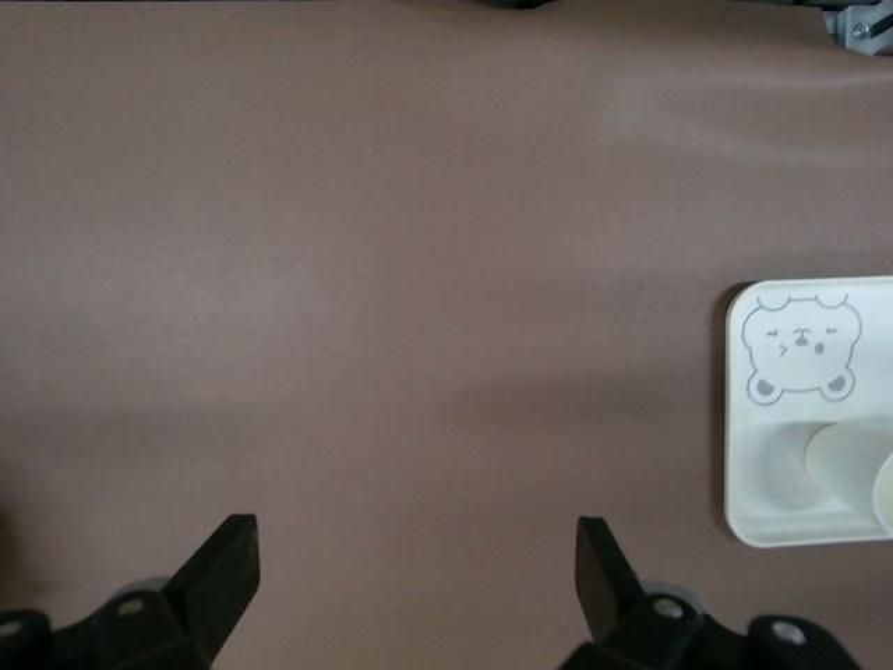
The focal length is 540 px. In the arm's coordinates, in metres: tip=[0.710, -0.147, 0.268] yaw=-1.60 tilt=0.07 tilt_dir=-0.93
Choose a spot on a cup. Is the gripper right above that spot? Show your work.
Cup: pixel (851, 452)
Where the gripper would land: (420, 403)
Gap right in the picture ≈ 0.321 m
Gap up in the picture ≈ -0.037 m
Picture right, in the arm's axes = (cos(yaw), sin(yaw)) = (cos(-1.60), sin(-1.60)) = (-0.029, -1.000)
Picture up, in the arm's axes = (-sin(yaw), cos(yaw)) = (1.000, -0.029)
Move = gap right × picture right + gap up × picture up = 0.321 × (-0.029, -1.000) + (-0.037) × (1.000, -0.029) = (-0.046, -0.320) m
Goal = tip + move = (0.710, -0.147) + (-0.046, -0.320) = (0.664, -0.467) m
Distance to move = √((-0.046)² + (-0.320)²) = 0.323 m
Lined up (within 0.02 m)? 0.323 ≥ 0.02, so no
